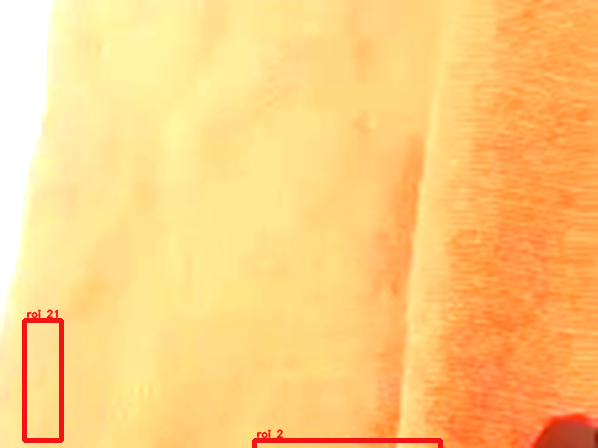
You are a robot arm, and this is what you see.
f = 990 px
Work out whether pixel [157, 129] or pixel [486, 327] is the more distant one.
pixel [157, 129]
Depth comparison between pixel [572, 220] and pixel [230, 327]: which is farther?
pixel [230, 327]
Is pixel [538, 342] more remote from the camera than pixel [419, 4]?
nope
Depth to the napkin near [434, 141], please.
131 mm
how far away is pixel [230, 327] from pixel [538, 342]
50 mm
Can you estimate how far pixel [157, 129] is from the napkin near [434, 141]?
56 mm
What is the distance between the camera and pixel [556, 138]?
121 mm
